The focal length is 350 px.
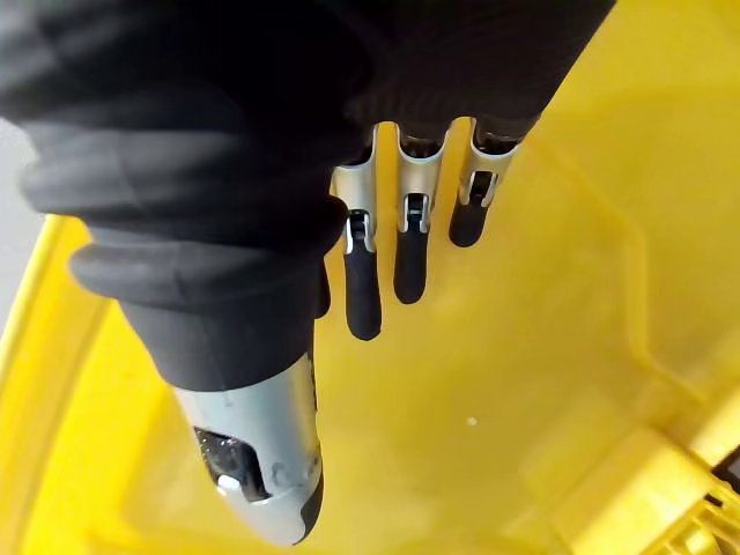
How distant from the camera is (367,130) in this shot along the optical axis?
6.1 centimetres

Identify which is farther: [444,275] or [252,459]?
[444,275]

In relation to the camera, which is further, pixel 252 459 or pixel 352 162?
pixel 352 162

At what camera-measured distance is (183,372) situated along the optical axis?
2.41 inches

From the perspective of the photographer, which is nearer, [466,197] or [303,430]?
[303,430]

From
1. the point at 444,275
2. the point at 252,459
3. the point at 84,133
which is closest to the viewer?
the point at 84,133

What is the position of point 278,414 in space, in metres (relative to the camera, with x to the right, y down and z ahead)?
(-0.017, 0.025, 0.069)

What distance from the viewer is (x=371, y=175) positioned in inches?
4.68

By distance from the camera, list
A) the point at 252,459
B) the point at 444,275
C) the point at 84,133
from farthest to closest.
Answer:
the point at 444,275 → the point at 252,459 → the point at 84,133

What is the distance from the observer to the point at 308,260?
0.06m

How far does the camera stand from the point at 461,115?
2.85 inches

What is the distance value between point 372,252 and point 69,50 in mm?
98

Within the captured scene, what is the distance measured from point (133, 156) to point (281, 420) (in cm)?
5.2

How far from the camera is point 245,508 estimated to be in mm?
78

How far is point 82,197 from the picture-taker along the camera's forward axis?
0.160ft

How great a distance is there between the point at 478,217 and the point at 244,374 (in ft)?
0.35

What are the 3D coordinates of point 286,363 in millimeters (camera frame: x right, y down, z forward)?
(-14, 14, 67)

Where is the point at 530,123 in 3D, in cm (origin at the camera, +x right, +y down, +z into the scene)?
(4.4, -4.3, 9.0)

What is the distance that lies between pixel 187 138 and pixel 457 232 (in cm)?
11.4

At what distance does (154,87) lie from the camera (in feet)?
0.13

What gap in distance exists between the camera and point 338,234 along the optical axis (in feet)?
0.21

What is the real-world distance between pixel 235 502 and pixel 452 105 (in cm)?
9.4
